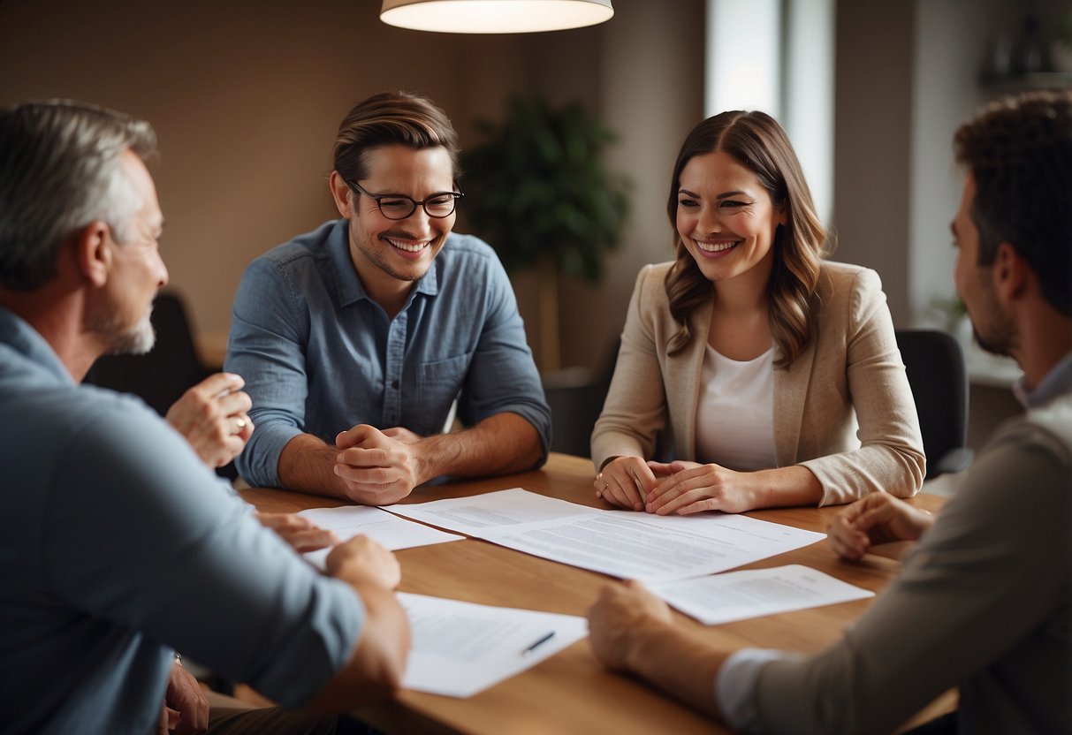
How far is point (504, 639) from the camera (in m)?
1.187
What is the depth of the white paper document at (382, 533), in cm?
166.7
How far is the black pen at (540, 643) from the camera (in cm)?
117.8
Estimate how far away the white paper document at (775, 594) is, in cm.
131.6
